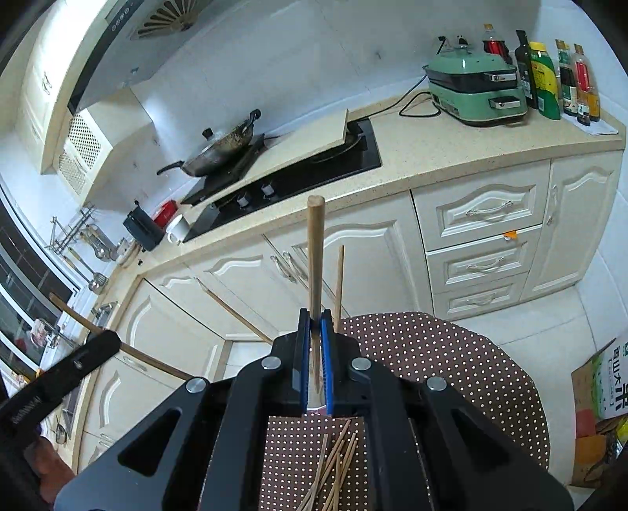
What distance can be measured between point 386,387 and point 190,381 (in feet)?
0.210

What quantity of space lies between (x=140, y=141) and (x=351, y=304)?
4.773 feet

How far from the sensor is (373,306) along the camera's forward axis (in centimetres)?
87.4

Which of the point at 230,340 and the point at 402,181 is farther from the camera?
the point at 230,340

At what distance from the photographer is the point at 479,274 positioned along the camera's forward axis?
2.189 ft

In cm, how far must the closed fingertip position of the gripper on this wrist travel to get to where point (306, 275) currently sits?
65.6

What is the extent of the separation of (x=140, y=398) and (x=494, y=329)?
1.666 meters

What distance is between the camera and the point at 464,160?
16.39 inches

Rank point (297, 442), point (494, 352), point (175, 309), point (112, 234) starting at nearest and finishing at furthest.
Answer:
point (494, 352)
point (297, 442)
point (175, 309)
point (112, 234)

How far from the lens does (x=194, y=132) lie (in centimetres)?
100.5

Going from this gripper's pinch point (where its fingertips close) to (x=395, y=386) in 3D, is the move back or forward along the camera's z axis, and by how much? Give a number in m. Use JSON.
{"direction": "back", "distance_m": 0.062}

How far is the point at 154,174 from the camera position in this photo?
1214 millimetres

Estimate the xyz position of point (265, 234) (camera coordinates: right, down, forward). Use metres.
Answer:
(-0.135, -0.060, 0.671)

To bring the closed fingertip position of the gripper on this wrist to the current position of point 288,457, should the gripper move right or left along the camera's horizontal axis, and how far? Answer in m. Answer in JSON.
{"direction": "left", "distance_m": 0.040}

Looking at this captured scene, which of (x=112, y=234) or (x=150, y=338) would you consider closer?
(x=150, y=338)

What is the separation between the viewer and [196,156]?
0.695 m

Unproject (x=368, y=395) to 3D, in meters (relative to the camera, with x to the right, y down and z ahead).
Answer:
(0.018, 0.045, 0.068)

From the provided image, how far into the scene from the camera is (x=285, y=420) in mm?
332

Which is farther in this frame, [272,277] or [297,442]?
[272,277]

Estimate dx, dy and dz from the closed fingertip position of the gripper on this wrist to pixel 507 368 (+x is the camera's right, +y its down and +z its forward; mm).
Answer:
(266, 117, 96)

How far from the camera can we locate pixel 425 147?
510mm

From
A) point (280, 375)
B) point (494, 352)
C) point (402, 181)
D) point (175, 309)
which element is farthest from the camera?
point (175, 309)

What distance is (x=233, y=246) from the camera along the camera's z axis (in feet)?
2.384

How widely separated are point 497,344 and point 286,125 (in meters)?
1.328

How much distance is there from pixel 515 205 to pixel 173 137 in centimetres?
148.7

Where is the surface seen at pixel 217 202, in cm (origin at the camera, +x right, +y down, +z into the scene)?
(-36.4, -20.5, 85.0)

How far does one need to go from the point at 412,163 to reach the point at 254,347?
1320 millimetres
